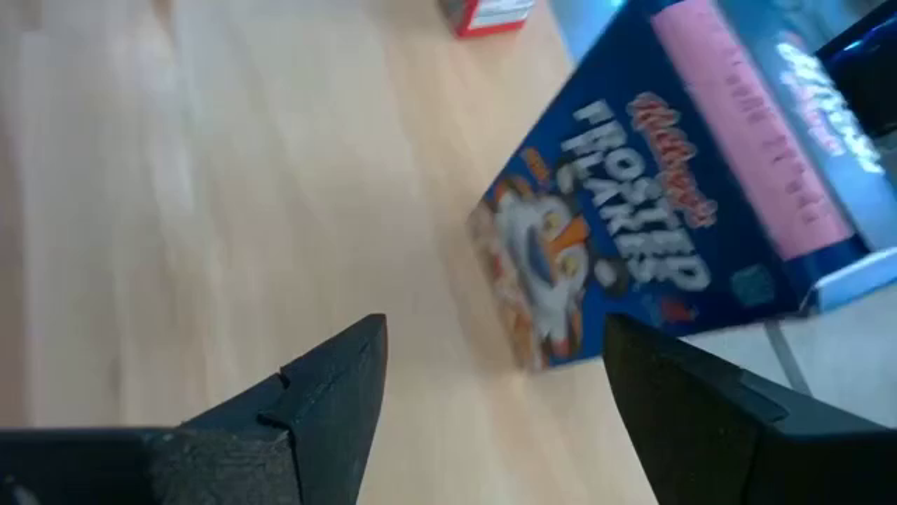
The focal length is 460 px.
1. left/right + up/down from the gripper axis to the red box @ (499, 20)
right by 1.1 cm, up by 8.6 cm
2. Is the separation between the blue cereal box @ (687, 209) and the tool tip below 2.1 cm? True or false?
false
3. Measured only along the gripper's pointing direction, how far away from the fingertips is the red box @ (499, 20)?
about 16.4 cm
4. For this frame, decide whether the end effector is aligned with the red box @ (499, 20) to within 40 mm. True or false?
false
